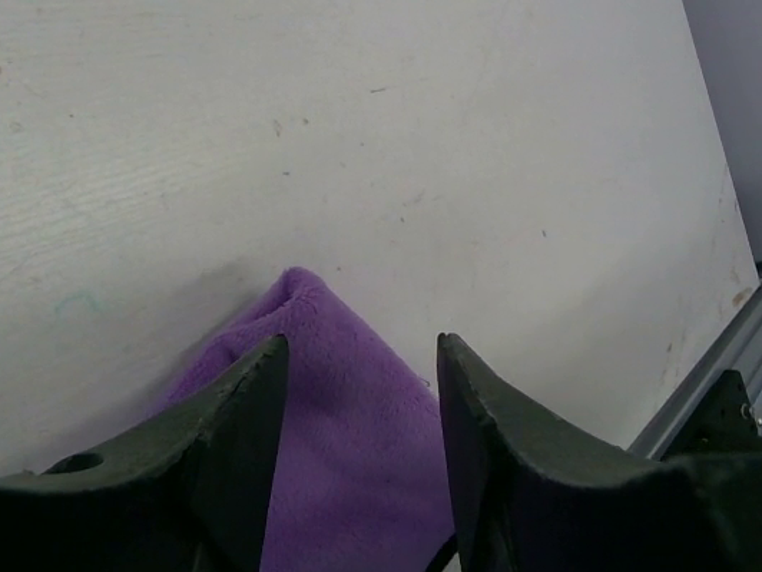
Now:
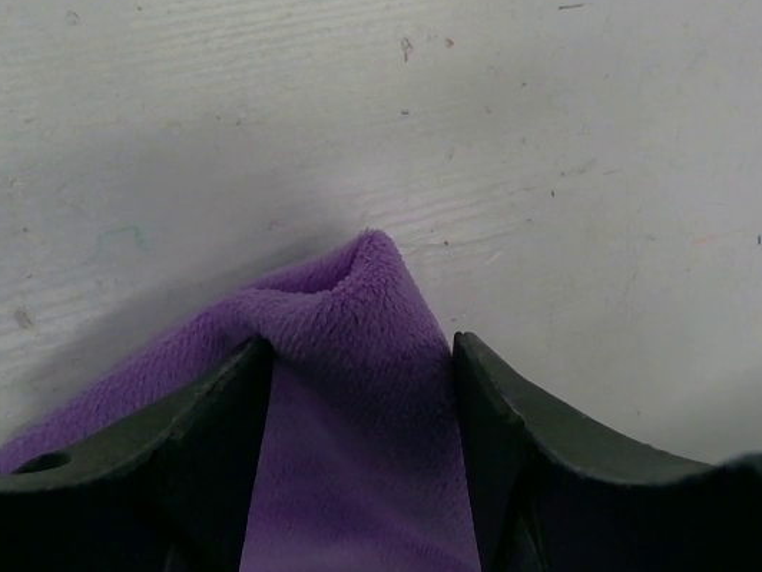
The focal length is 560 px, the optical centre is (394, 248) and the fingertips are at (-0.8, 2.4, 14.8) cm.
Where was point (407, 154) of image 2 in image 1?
[295, 204]
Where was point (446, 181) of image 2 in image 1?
[327, 221]
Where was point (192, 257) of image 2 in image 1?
[141, 311]
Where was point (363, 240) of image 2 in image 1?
[288, 271]
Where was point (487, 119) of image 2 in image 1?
[344, 172]
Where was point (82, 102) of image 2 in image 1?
[30, 192]
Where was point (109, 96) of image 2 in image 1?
[53, 185]
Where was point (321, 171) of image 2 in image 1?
[235, 225]
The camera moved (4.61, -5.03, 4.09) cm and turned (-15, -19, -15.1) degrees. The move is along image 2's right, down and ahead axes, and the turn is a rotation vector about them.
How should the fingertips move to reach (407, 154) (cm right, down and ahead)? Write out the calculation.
Same point in image 1: (295, 204)
Lens distortion: small
With the camera's turn undone = (295, 204) rotated by (15, 19, 15.1) degrees = (517, 49)
Disparity in x = 517 − 407 = 110 px
Pixels from centre = 517 − 394 = 123 px
Depth = (focal length × move right − pixels from centre × move ahead) ÷ disparity = (560 × 4.61 − 123 × 4.09) ÷ 110 = (2581.6 − 503.07) ÷ 110 = 2078.53 ÷ 110 = 18.9 cm
Right of the camera = (x − centre x) × depth ÷ focal length = (407 − 394) × 18.9 ÷ 560 = 0.4 cm
Down from the camera = (y − centre y) × depth ÷ focal length = (154 − 248) × 18.9 ÷ 560 = -3.2 cm
Offset = (right, down, depth) − fingertips = (0.4, -3.2, 18.9) − (-0.8, 2.4, 14.8) = (1.2, -5.6, 4.1) cm
Would closing now pinch that exact spot? no
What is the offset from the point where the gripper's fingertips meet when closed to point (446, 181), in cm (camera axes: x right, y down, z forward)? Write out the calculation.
Same point in image 1: (327, 221)
Lens distortion: small
With the camera's turn undone = (327, 221) rotated by (15, 19, 15.1) degrees = (546, 75)
Disparity in y = 75 − 181 = -106 px
Pixels from centre = 75 − 248 = -173 px
Depth = (focal length × move down − pixels from centre × move ahead) ÷ disparity = (560 × (-5.03) − (-173) × 4.09) ÷ (-106) = (-2816.8 − (-707.57)) ÷ (-106) = -2109.23 ÷ (-106) = 19.9 cm
Right of the camera = (x − centre x) × depth ÷ focal length = (446 − 394) × 19.9 ÷ 560 = 1.8 cm
Down from the camera = (y − centre y) × depth ÷ focal length = (181 − 248) × 19.9 ÷ 560 = -2.4 cm
Offset = (right, down, depth) − fingertips = (1.8, -2.4, 19.9) − (-0.8, 2.4, 14.8) = (2.6, -4.8, 5.1) cm
Would closing now pinch that exact spot? no
